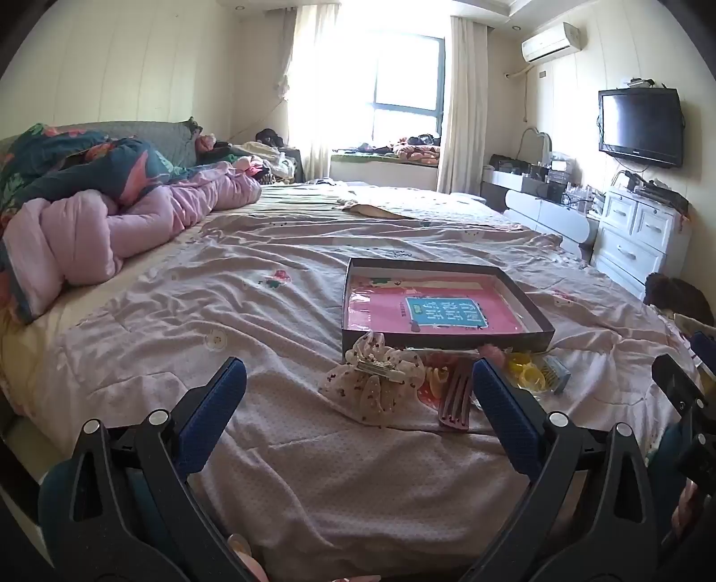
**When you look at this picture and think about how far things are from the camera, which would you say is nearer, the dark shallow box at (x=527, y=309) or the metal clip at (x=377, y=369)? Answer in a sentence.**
From the camera's viewpoint, the closer of the dark shallow box at (x=527, y=309) and the metal clip at (x=377, y=369) is the metal clip.

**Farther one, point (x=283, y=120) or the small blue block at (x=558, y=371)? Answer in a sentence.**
Between point (x=283, y=120) and the small blue block at (x=558, y=371), the greater distance from the camera belongs to point (x=283, y=120).

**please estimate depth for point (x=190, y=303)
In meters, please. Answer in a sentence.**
The distance from the camera to point (x=190, y=303) is 0.397m.

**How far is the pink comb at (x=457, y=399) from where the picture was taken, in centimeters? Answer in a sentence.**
The camera is separated from the pink comb at (x=457, y=399) by 25.2cm.

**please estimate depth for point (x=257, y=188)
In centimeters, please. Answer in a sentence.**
Relative to the camera, point (x=257, y=188) sits at a depth of 122.4cm.

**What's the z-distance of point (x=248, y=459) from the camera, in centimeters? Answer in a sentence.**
The distance from the camera to point (x=248, y=459) is 18.1cm.

